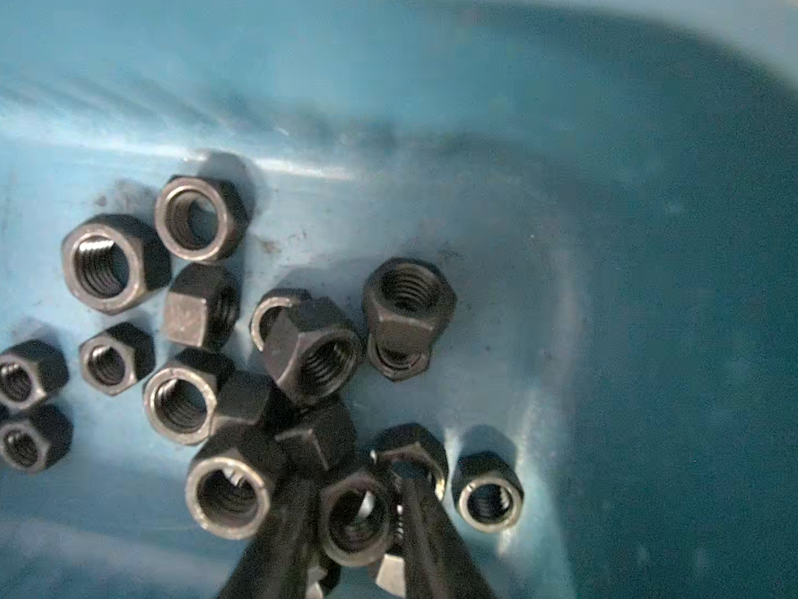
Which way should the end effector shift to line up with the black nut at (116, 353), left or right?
Left
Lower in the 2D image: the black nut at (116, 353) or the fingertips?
The fingertips
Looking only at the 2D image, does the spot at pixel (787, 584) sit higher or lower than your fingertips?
Lower
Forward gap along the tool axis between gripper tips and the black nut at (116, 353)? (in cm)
Approx. 3.2 cm
